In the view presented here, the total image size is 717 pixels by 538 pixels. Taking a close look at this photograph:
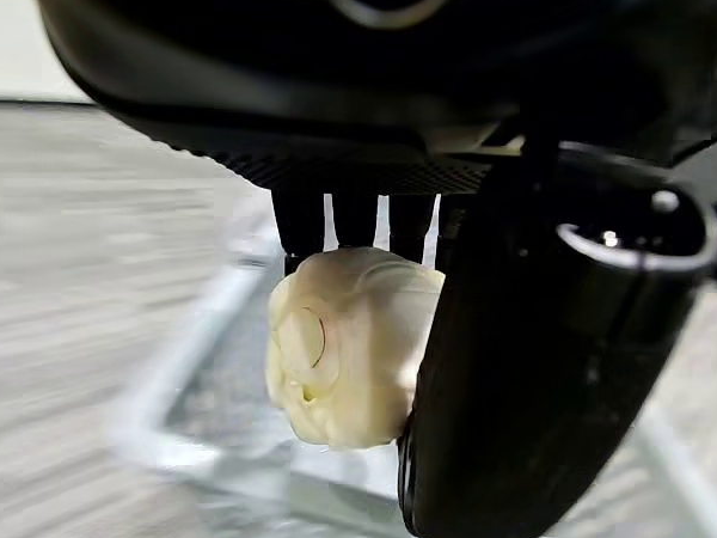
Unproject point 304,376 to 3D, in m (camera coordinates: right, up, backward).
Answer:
(-0.016, -0.031, -0.107)

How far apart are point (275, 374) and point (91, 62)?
0.091 m

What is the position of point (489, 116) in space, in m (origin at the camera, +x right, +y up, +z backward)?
(0.017, 0.020, -0.048)

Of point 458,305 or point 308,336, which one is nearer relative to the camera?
point 458,305

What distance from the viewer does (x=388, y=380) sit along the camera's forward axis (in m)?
0.091

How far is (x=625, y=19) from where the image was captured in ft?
0.126

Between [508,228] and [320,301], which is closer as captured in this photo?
[508,228]

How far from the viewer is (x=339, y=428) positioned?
96 millimetres

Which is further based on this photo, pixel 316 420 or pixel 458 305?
pixel 316 420

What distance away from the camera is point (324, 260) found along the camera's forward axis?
123mm

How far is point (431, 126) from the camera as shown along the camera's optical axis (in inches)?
1.99

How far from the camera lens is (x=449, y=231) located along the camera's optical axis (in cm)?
13.7

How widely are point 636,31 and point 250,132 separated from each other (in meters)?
0.050

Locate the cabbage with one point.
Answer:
(344, 347)

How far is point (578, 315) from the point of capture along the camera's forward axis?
0.044 metres

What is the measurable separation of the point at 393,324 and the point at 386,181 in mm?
38

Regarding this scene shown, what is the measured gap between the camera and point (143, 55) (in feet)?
0.155
